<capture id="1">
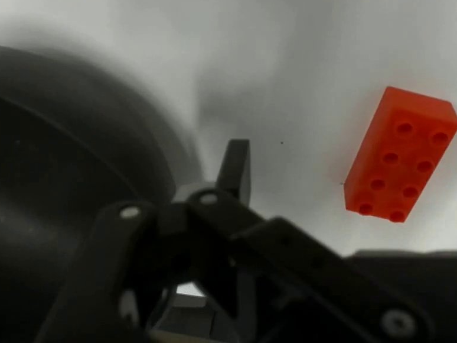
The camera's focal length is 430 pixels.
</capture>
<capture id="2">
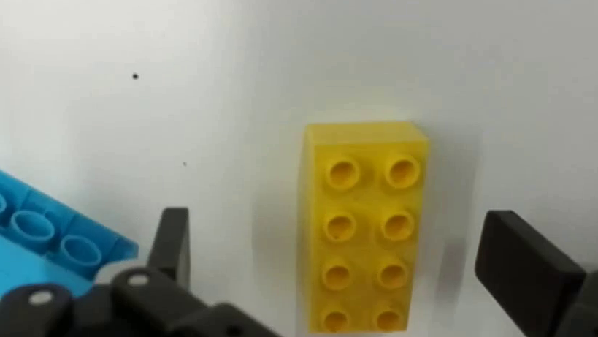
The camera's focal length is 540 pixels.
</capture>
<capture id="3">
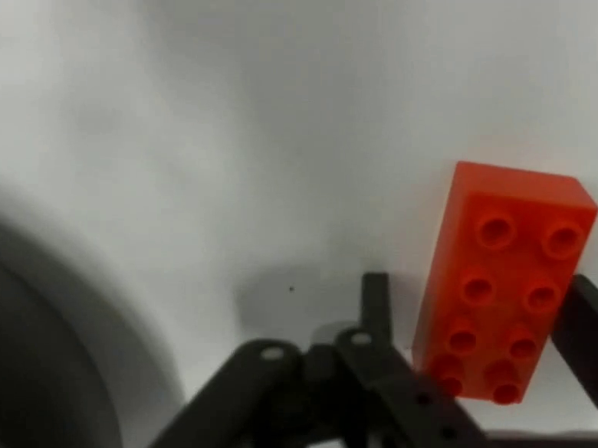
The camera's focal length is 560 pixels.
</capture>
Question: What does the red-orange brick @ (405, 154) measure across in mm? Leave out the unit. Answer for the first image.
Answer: 36

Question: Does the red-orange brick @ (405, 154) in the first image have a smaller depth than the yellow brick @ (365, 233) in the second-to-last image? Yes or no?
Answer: no

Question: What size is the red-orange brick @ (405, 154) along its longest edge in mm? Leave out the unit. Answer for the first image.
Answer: 64

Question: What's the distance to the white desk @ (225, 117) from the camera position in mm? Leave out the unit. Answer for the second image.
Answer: 165

